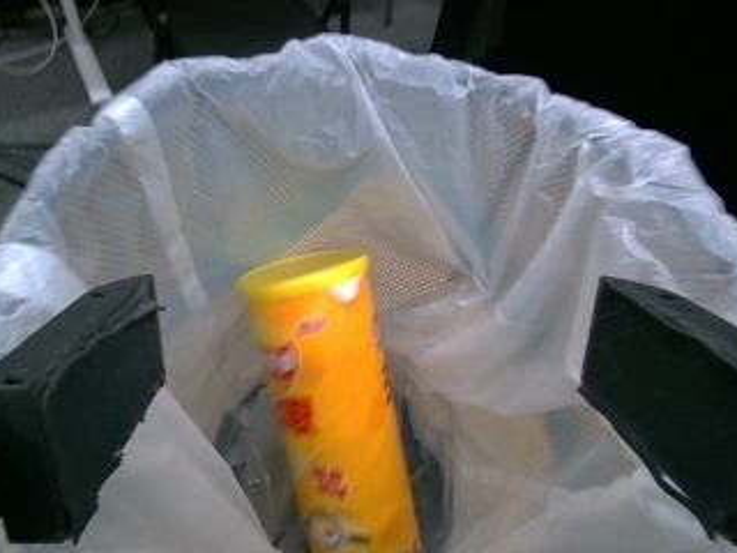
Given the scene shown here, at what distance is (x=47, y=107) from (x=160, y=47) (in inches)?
31.46

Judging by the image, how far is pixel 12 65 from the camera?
1667mm

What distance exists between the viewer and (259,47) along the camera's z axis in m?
1.143

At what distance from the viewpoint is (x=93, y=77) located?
5.323ft

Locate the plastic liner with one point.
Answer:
(487, 173)

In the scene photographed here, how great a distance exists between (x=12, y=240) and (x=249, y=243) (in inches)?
4.52

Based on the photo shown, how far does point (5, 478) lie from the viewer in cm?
5.9

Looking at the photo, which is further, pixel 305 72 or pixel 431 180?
pixel 431 180

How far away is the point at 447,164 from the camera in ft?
0.766

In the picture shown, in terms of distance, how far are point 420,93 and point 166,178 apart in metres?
0.116

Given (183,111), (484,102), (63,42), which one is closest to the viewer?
(183,111)

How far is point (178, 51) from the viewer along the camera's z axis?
108.5 centimetres

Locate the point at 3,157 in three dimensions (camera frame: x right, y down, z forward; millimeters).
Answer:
(-1079, -351, 1392)

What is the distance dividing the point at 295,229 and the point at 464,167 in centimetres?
8.6

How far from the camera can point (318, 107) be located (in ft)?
0.717

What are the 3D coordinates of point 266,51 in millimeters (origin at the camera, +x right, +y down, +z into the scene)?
(-237, -517, 1133)

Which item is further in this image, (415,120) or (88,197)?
(415,120)

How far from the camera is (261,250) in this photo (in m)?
0.249
